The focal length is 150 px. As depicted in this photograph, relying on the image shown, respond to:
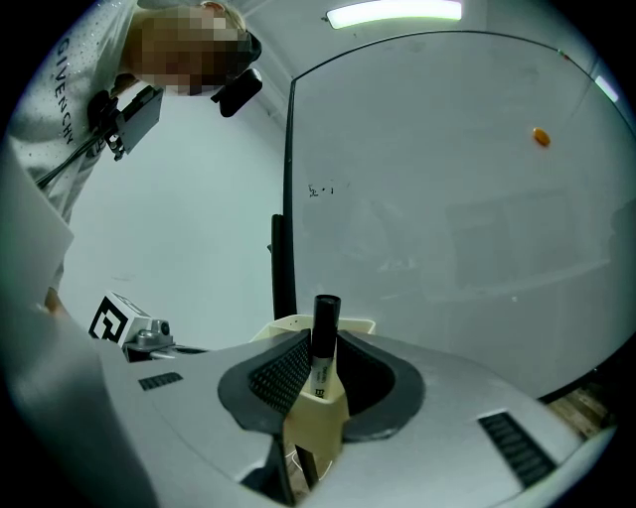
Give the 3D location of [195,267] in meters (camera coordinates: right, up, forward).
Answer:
(-0.881, -0.102, 0.884)

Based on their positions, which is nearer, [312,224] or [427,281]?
[427,281]

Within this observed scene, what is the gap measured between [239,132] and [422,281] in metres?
2.156

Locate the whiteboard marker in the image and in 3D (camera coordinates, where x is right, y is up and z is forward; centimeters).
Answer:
(325, 322), at (0.4, -4.8, 9.7)

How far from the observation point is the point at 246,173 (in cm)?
140.0

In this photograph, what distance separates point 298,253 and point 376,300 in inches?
5.15

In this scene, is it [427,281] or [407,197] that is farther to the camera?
[407,197]

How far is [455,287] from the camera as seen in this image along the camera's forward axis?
0.121 meters

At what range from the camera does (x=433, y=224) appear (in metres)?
0.141

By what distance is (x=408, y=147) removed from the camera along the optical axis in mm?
162

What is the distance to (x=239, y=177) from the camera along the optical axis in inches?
52.04

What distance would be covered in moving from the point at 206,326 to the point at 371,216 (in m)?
1.247

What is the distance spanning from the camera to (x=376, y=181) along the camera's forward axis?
0.182m

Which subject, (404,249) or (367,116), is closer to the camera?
(404,249)

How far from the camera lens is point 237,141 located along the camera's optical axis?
1317 mm

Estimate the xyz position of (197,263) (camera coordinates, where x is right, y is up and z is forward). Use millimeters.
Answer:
(-878, -75, 902)

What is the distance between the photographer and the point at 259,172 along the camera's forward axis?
5.135ft

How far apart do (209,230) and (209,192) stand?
1.094 feet
